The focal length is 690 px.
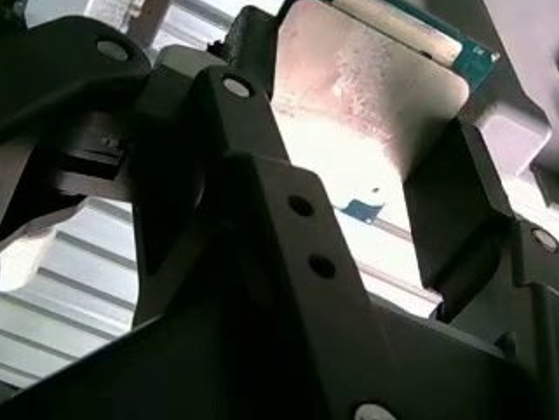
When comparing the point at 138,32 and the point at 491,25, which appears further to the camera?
the point at 138,32

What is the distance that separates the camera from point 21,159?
0.312ft

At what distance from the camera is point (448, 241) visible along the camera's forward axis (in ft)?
0.444

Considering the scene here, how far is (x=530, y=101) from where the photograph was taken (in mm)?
247

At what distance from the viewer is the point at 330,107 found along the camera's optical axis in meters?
0.144

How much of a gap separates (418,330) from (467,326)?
0.030 m

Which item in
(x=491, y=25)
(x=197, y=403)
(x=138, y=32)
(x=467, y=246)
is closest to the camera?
(x=197, y=403)

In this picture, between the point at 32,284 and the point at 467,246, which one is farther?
the point at 32,284

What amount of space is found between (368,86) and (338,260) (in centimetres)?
6.8

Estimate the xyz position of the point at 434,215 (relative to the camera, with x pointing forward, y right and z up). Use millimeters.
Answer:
(143, 32, -1)

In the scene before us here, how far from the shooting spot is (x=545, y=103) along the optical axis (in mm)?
387

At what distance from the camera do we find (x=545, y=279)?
0.110 meters

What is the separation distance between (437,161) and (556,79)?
0.876 feet

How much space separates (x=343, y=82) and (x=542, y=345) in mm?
71

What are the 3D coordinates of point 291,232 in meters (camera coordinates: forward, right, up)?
(0.084, 0.002, -0.003)

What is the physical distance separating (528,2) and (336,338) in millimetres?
327

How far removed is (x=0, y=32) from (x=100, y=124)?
0.303 metres

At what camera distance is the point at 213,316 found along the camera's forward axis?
0.266 feet

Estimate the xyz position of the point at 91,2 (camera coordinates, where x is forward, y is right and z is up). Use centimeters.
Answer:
(19.7, -5.5, 6.0)

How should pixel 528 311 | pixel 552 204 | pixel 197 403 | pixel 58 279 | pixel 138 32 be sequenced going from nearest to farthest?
pixel 197 403 < pixel 528 311 < pixel 138 32 < pixel 552 204 < pixel 58 279

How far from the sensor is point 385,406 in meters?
0.069

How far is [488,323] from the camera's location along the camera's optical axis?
10.9cm

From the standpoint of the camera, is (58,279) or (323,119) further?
(58,279)
